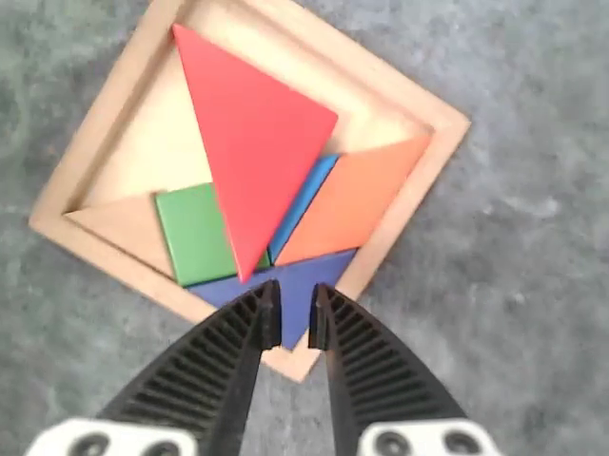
Question: What's the straight distance from the surface at [379, 124] over to the surface at [112, 337] in mm? Digits only.
Answer: 138

Question: Distance between the surface at [427, 196] and the surface at [6, 397] please
(in mm) Digits only.
Answer: 193

Question: Range to the surface at [427, 196] in mm? Digits only.
Answer: 174

Question: So how far away from us is the surface at [514, 386] in this picture in mm? Digits only.
Answer: 183

Question: I want to know how far the surface at [112, 337] is from the camera. (in mm) Digits only.
Answer: 175

Question: how far away is the surface at [379, 124] from the camera in this shot
(in mm) Digits only.
Answer: 170

Question: For this image, is the surface at [92, 132] less than 300 mm away from the camera? Yes or no?
Answer: yes

Question: How far is the surface at [391, 119] from where the picture was taken in mm? Digits only.
Answer: 170

